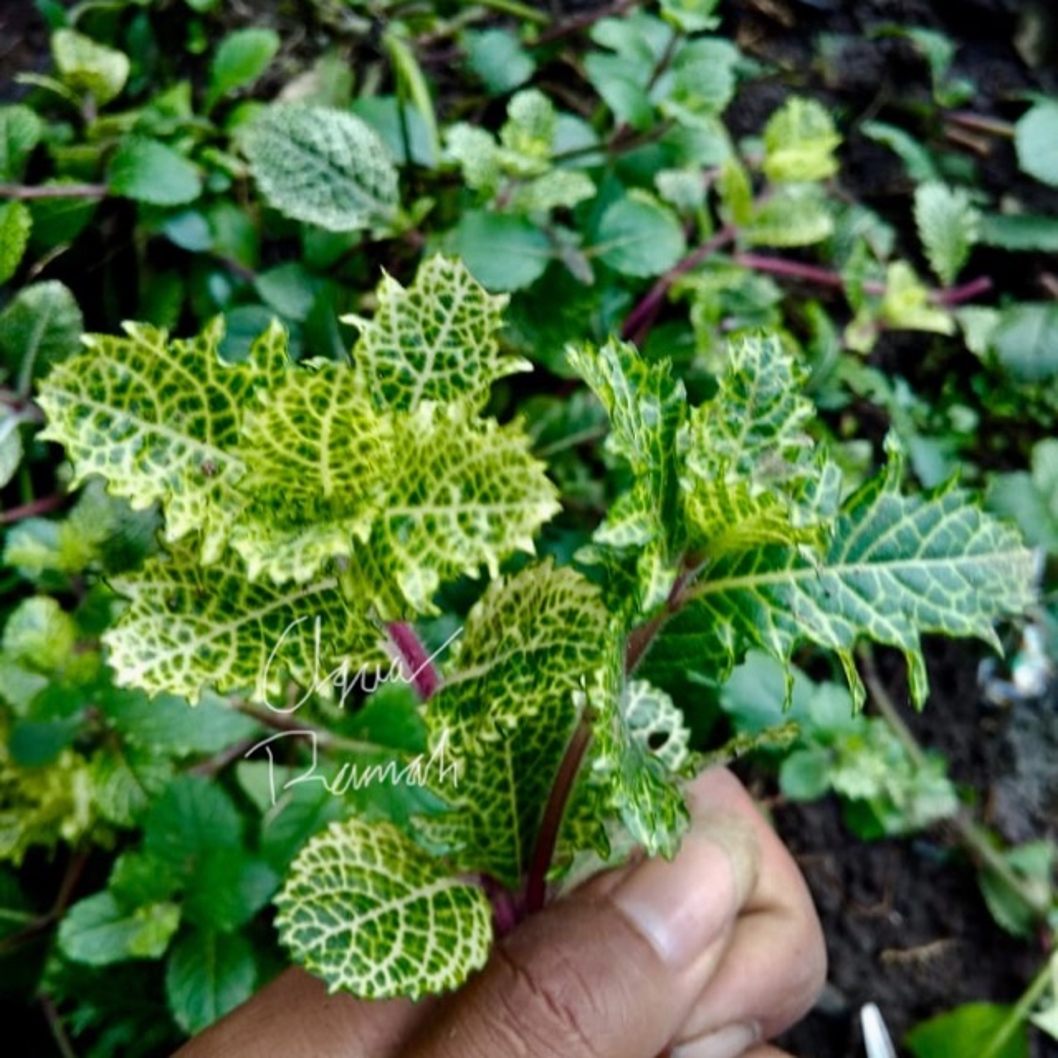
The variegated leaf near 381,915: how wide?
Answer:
0.8 inches
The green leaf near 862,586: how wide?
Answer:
1.0 inches
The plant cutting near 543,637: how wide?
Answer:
4.1 inches
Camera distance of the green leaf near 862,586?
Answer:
8.1 inches
